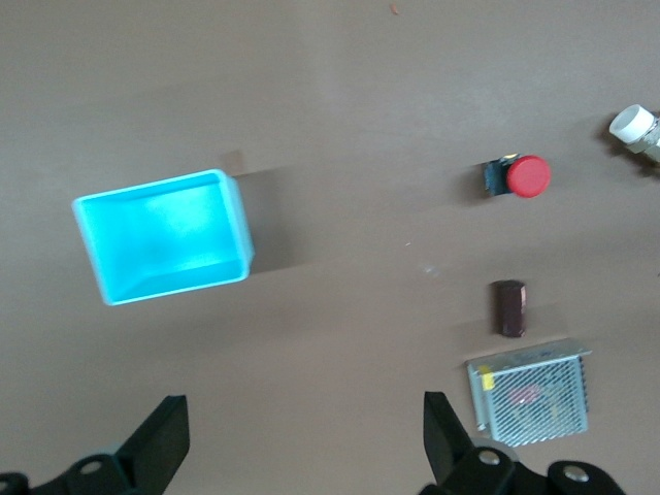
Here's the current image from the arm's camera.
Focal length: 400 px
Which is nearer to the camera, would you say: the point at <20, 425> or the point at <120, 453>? the point at <120, 453>
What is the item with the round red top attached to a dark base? A red push button
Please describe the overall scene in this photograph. Several objects are spread across a plain greyish-brown surface, including a bright blue open container, a perforated metal enclosure, a small dark cylinder, a red push button and a bottle with a white cap. Two black gripper fingers extend into view from the bottom edge.
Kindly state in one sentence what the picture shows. The picture shows a robotic gripper above a plain surface on which a blue tray, a metal enclosure with a perforated face and a few smaller items are scattered.
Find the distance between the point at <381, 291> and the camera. around 0.464 m
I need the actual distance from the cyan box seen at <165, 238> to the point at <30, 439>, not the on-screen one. around 0.321 m
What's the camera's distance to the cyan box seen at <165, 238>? around 0.450 m
